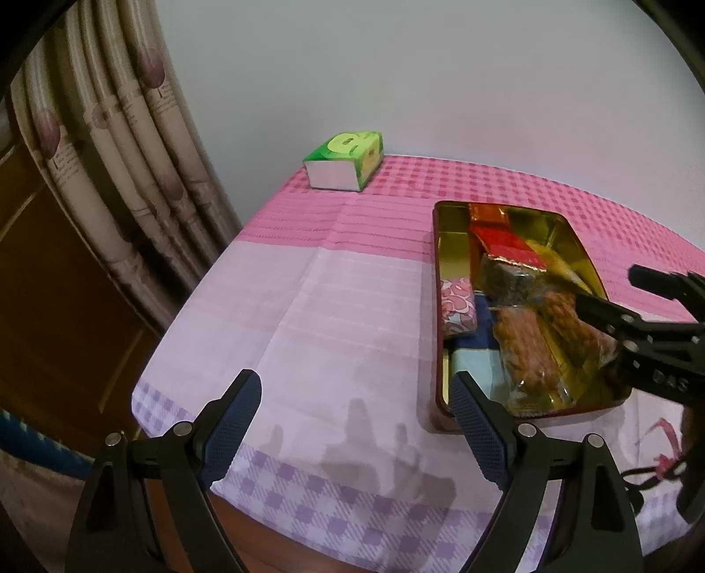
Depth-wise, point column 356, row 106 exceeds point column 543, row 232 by 6 inches.
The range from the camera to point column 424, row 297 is 10 inches.
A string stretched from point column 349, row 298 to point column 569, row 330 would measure 8 inches.
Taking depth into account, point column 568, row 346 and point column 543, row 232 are 7 inches apart.
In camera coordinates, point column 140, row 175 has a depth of 18 inches.
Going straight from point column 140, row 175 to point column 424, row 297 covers 28 inches.
